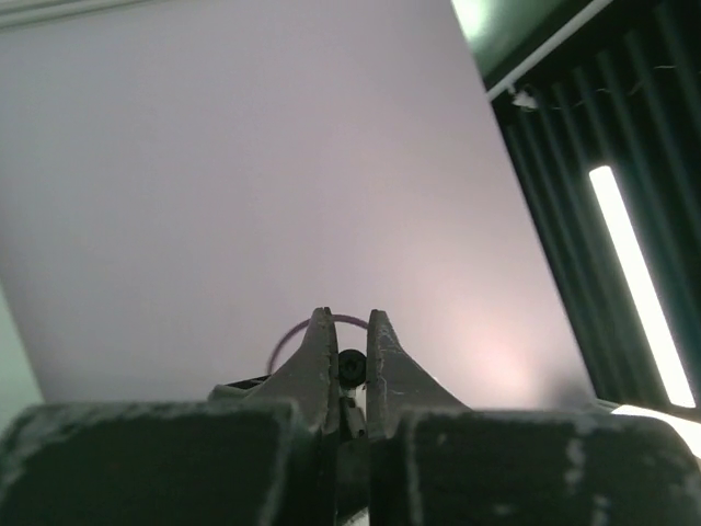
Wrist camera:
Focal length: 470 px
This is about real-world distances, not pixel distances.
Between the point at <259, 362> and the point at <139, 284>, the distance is 241 mm.
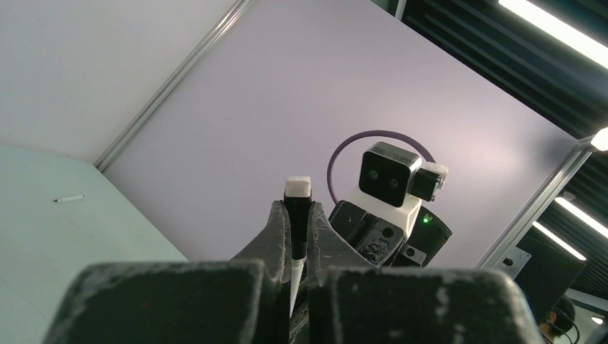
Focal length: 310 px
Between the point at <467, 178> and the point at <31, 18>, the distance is 1036 mm.
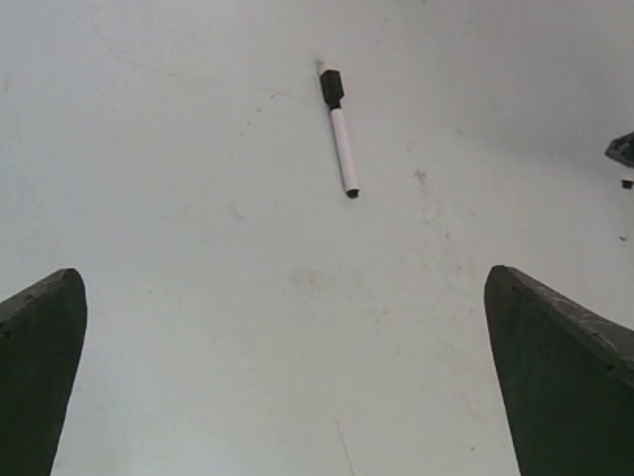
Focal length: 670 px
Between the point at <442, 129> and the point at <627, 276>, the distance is 228 mm.
